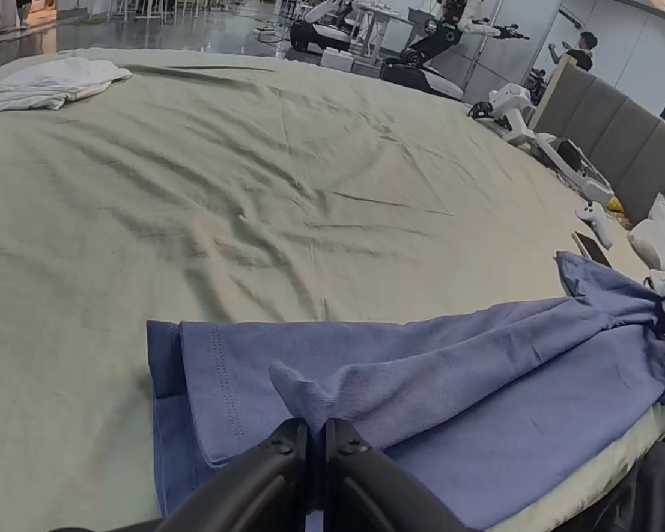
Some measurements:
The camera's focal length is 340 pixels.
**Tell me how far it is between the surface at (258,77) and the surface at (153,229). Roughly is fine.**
Around 22 inches

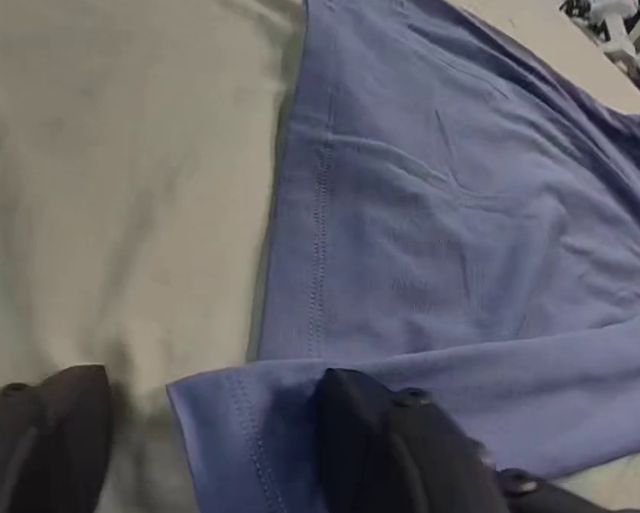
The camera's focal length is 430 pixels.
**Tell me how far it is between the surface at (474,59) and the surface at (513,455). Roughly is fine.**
Around 12 inches

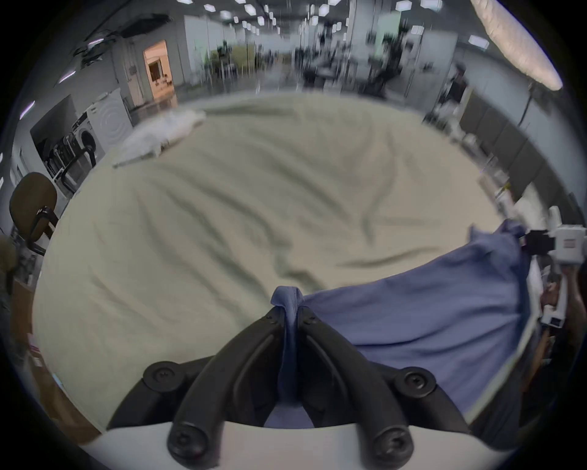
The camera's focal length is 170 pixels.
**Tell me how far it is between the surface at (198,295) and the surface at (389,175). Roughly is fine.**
Around 14 inches

